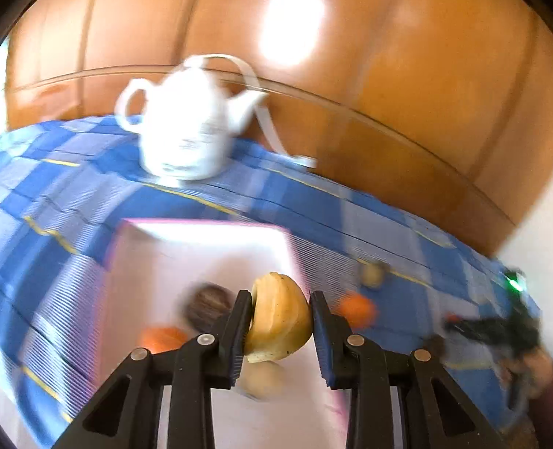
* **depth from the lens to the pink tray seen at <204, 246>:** 25.3 cm
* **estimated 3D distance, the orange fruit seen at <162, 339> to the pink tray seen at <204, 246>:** 13.1 cm
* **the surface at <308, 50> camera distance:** 33.8 cm
